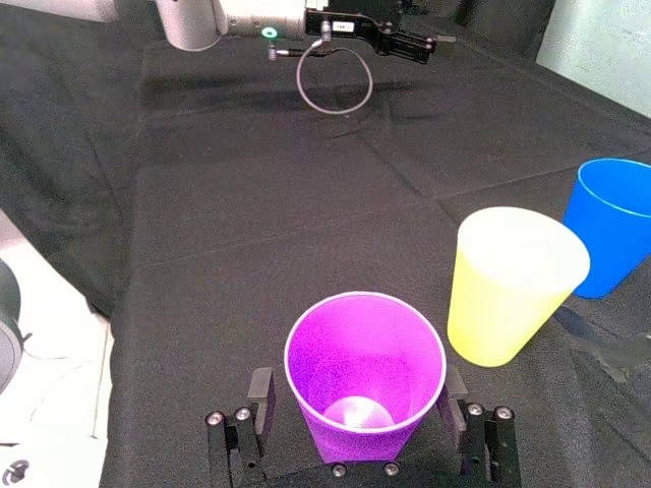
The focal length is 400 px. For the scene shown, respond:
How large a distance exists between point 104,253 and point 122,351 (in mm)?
929

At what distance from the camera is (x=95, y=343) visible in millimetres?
1054

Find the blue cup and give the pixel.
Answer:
(614, 224)

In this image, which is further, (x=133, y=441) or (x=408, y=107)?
(x=408, y=107)

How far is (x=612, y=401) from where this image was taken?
228 millimetres

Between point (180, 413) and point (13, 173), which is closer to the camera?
point (180, 413)

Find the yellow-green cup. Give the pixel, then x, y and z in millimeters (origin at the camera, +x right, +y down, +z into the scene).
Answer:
(513, 295), at (86, 21, 186)

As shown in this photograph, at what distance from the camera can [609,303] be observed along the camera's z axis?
28.0 centimetres

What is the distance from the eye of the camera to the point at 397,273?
0.992 ft

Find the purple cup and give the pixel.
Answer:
(365,372)

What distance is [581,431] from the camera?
216 millimetres

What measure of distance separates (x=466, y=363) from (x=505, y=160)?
25.9cm

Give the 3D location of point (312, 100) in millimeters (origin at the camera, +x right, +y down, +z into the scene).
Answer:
(-22, -199, 528)

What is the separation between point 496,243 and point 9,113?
98.6 cm

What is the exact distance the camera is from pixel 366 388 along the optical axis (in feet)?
0.662

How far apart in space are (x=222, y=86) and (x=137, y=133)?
0.152 meters

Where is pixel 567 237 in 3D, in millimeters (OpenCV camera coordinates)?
(125, -7, 208)

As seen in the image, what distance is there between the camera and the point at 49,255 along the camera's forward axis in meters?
1.023

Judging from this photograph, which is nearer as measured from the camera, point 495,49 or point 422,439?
point 422,439

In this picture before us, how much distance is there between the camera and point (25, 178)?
0.891 m
